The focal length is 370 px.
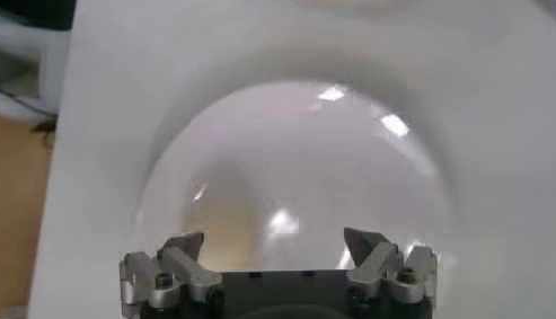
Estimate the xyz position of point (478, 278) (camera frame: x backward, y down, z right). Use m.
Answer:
(-0.402, 0.127, 0.214)

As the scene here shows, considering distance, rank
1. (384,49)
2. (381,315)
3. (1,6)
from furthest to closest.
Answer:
1. (1,6)
2. (384,49)
3. (381,315)

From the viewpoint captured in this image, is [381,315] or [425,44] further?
[425,44]

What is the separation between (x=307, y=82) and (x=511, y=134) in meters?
0.233

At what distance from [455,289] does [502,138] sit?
0.559 feet

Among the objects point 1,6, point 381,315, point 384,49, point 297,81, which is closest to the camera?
point 381,315

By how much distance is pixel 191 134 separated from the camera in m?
0.361

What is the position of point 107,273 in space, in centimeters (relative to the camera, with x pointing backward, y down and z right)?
(-37.6, 11.7, -17.6)

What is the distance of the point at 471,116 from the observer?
40.7 centimetres

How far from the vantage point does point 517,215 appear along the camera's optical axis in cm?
40.7

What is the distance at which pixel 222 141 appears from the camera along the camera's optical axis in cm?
37.1

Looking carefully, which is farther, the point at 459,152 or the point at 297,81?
the point at 459,152

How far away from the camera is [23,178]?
1.110 meters

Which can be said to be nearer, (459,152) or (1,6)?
(459,152)

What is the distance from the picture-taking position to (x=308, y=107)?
375mm

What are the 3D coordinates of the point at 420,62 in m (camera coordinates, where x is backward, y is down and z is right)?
(-0.404, -0.104, 0.153)

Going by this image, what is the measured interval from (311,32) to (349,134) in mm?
117

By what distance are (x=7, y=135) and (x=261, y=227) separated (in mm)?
1104

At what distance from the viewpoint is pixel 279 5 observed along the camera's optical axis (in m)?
0.395

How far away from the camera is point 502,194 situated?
407mm

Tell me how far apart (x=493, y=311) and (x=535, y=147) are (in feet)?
0.602

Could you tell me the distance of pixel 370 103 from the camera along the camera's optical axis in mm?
377

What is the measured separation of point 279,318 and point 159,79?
12.36 inches
